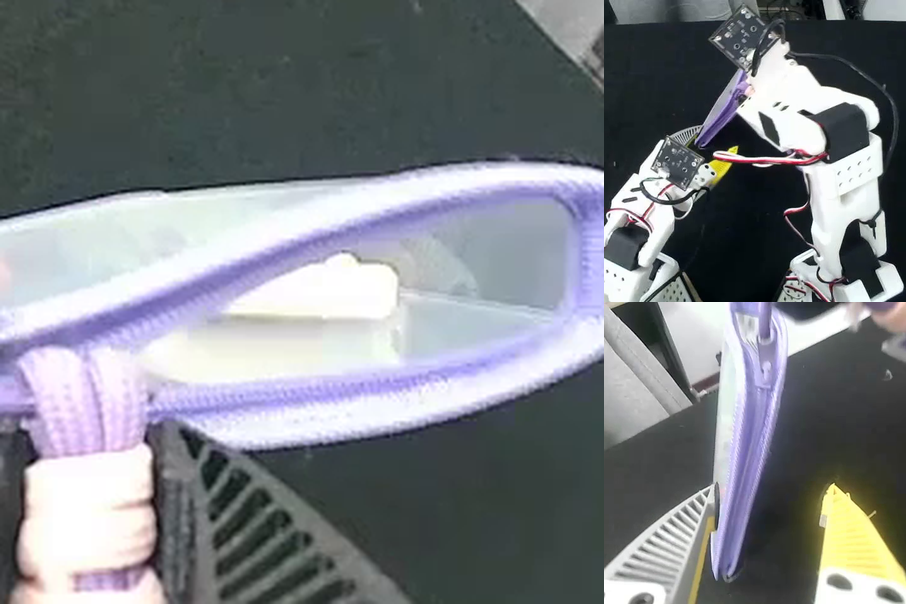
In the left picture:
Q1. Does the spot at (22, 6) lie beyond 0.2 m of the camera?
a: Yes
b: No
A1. a

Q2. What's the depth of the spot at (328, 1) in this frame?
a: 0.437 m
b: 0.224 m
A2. a

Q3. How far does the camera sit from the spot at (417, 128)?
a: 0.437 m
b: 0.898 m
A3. a

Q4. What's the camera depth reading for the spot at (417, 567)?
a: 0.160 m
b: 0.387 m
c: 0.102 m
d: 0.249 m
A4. b

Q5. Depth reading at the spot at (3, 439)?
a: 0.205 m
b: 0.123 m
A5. b

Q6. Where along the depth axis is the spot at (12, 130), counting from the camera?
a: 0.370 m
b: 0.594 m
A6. a

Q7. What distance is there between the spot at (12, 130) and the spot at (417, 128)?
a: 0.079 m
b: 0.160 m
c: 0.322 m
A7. b

